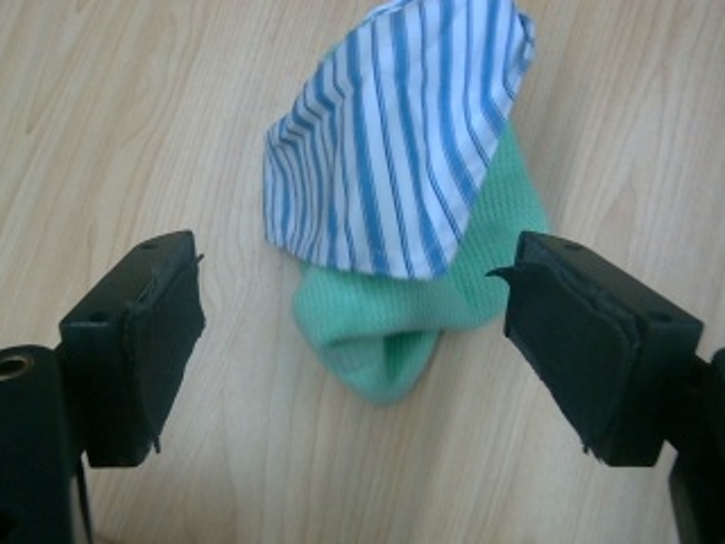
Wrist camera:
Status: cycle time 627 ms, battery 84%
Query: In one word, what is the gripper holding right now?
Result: Nothing
Query: How much more distant than the striped cloth at (399,141) is the green cloth at (406,325)?
Result: 2.2 cm
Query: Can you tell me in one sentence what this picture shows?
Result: Two dark gripper fingers are open on either side of a blue and white striped cloth lying on top of a green cloth, on a light wood-grain surface.
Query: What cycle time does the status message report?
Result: 627 ms
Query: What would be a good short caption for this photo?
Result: An open gripper hovers over two crumpled cloths on a wood-grain surface.
